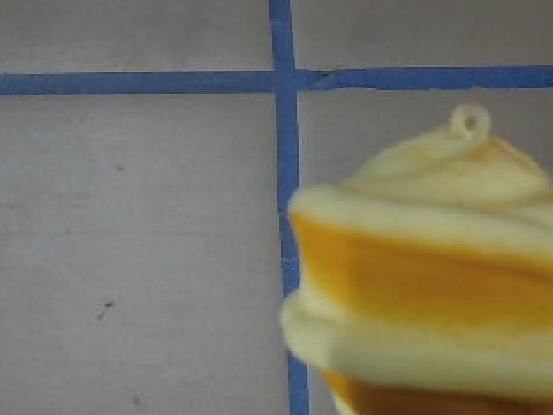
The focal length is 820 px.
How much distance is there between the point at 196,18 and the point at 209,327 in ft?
0.49

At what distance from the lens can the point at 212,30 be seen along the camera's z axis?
37.5cm

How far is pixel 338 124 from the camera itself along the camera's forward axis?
1.223 feet

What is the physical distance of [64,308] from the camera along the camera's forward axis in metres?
0.43

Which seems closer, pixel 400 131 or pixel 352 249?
pixel 352 249

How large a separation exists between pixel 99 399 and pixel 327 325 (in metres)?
0.33

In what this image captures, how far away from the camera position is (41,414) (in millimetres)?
448

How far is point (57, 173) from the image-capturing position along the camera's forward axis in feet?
1.35

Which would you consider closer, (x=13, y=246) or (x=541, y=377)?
(x=541, y=377)

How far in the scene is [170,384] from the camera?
1.400ft

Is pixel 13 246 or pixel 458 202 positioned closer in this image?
pixel 458 202

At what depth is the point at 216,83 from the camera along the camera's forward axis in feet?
1.25

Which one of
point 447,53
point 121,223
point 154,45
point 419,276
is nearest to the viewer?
point 419,276

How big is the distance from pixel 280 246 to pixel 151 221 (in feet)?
0.21

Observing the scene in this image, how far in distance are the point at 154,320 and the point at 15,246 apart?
0.255 ft

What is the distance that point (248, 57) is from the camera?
0.37 m

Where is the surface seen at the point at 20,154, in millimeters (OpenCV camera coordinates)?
(-122, -26, 412)

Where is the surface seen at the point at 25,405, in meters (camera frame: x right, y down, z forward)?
(-0.128, 0.102, 0.449)

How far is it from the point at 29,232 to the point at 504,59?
24.3 cm

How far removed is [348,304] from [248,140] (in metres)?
0.26

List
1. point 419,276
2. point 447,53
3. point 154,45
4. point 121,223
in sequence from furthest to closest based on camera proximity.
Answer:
point 121,223
point 154,45
point 447,53
point 419,276

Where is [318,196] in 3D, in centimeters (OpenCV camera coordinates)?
(0.7, -0.2, 13.6)

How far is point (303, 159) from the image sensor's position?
38.1 centimetres
